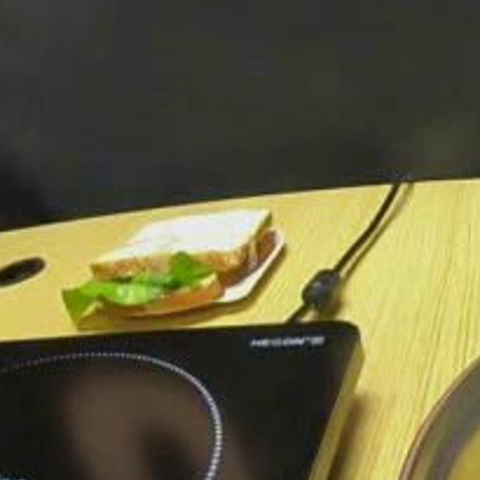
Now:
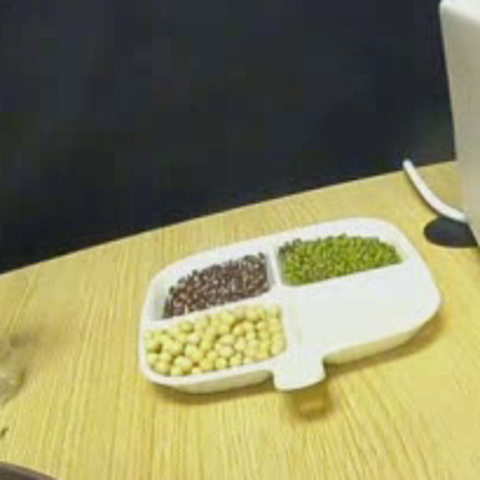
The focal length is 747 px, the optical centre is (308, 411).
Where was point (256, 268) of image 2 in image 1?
out of view
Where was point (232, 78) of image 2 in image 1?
out of view
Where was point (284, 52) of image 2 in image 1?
out of view
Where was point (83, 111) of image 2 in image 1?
out of view
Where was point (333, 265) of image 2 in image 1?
out of view
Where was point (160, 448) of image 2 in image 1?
out of view
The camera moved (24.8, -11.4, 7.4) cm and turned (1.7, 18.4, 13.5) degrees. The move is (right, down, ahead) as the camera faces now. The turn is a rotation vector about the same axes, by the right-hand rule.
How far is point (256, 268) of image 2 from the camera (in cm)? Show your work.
In image 1: out of view, so can't triangulate
Estimated depth ~ 42.1 cm
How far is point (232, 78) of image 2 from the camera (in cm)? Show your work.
In image 1: out of view, so can't triangulate
Estimated depth ~ 56.5 cm
